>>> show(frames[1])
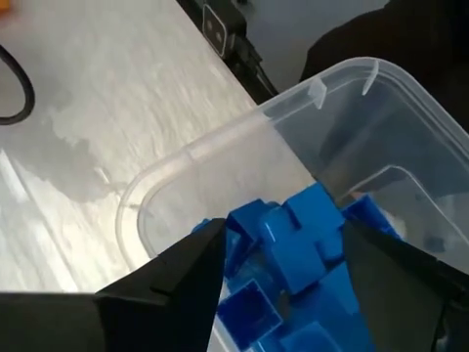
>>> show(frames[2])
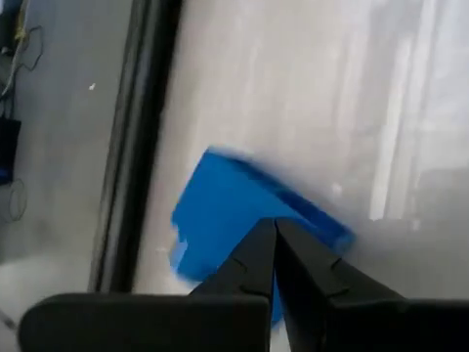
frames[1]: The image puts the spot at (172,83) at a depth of 35.5 cm.
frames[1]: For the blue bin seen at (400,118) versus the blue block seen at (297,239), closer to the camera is the blue bin.
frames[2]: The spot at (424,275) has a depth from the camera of 10.7 cm.
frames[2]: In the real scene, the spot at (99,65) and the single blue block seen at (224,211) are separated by 176.6 cm, point to point.
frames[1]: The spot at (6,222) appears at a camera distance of 30.0 cm.
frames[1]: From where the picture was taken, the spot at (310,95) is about 18.2 cm away.
